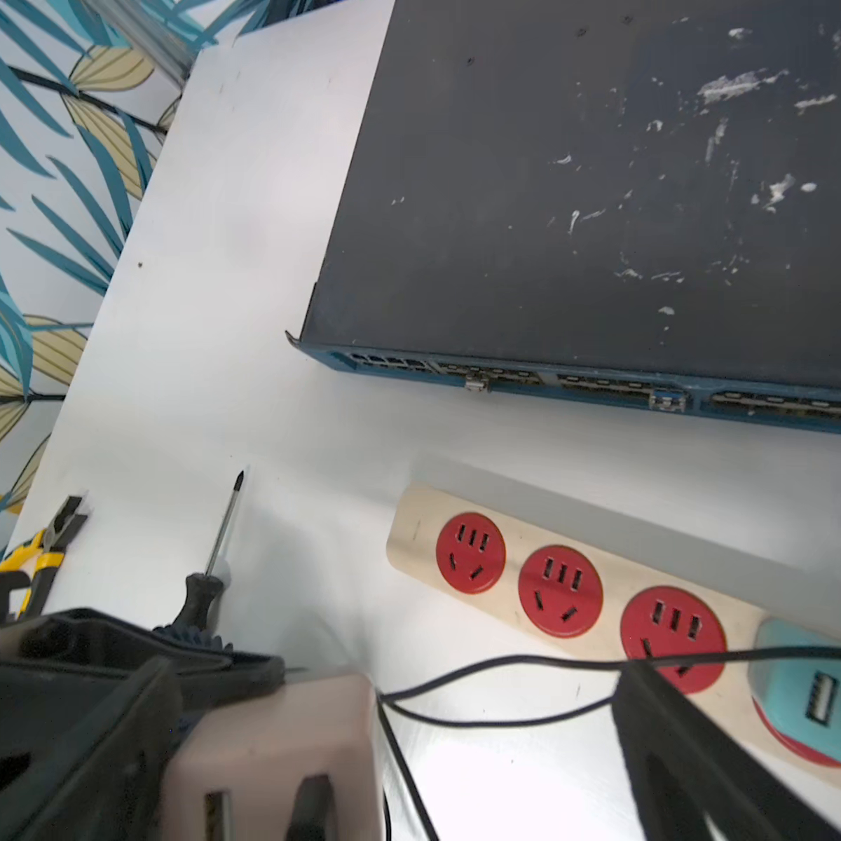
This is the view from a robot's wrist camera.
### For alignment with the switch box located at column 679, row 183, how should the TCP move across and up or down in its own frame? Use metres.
0.131 metres right; 0.079 metres up

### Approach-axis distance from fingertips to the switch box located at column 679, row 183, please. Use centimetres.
17.9 centimetres

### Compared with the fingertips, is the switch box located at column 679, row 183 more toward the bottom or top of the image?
top

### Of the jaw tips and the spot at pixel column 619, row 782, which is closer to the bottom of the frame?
the spot at pixel column 619, row 782

